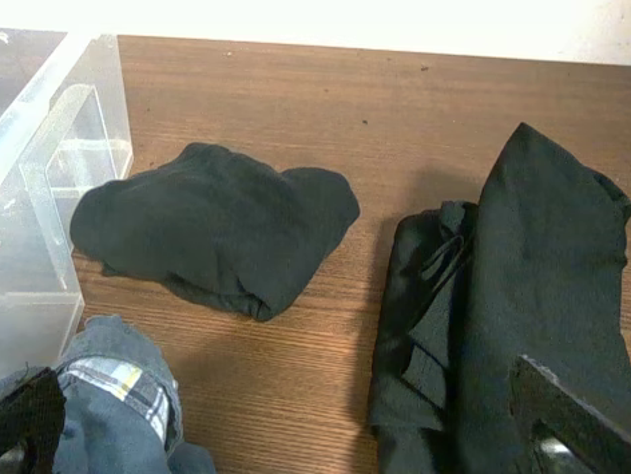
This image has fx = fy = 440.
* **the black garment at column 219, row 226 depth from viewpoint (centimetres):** 27
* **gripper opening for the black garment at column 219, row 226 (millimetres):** 109
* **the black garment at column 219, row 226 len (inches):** 6
